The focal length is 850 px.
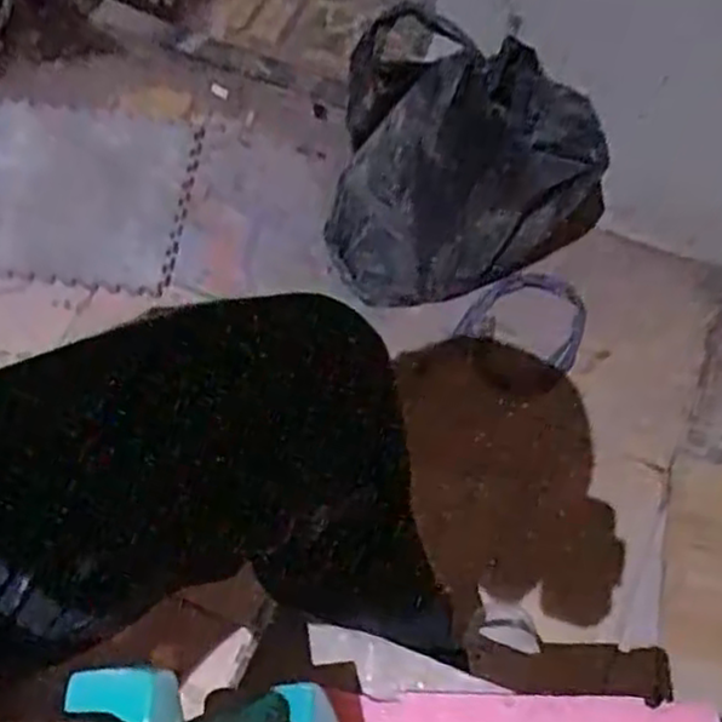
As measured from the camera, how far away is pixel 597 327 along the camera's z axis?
119.7cm

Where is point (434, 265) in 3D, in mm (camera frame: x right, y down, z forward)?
(89, -107, 1143)

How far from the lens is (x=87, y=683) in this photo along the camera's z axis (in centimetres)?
31.7

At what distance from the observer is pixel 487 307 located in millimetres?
1149

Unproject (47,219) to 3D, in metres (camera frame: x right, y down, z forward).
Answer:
(-0.426, -0.177, 1.191)

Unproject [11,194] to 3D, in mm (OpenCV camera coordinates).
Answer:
(-475, -211, 1197)

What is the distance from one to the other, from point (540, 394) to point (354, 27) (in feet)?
1.980

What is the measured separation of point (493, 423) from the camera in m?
1.104

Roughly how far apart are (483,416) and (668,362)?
261 millimetres

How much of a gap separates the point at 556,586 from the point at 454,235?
1.458 ft

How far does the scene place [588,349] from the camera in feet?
3.880

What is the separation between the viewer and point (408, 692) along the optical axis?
0.530 metres

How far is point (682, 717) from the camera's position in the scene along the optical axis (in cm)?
52.5

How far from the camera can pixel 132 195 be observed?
1199 millimetres

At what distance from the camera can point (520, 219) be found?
42.96 inches

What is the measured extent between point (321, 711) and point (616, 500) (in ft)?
2.321
